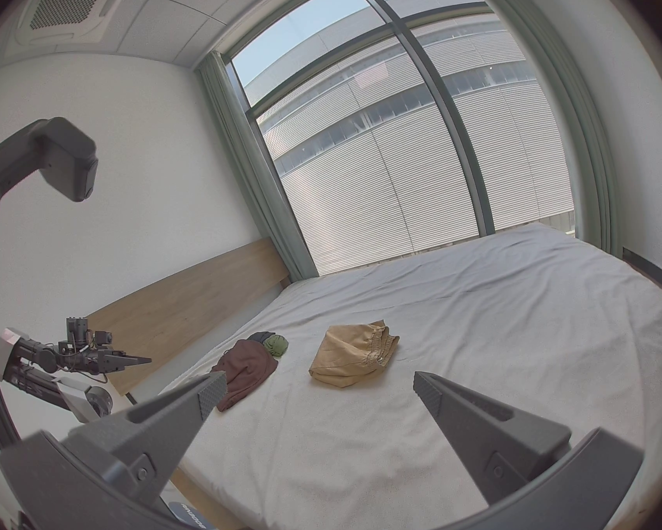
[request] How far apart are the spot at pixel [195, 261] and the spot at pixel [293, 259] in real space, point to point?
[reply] My estimate is 0.80 m.
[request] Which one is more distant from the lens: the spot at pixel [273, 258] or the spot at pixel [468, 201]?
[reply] The spot at pixel [273, 258] is further away.
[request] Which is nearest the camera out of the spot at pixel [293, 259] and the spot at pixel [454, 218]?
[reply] Pretty sure it's the spot at pixel [454, 218].
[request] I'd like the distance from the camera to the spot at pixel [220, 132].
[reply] The spot at pixel [220, 132] sits about 1.53 m away.
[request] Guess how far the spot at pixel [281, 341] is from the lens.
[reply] Somewhere near 0.80 m.
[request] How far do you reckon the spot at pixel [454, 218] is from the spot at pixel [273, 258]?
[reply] It comes to 1.46 m.
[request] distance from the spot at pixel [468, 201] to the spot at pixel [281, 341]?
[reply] About 1.47 m, straight-line.
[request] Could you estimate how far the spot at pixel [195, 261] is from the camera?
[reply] I'd say 1.13 m.
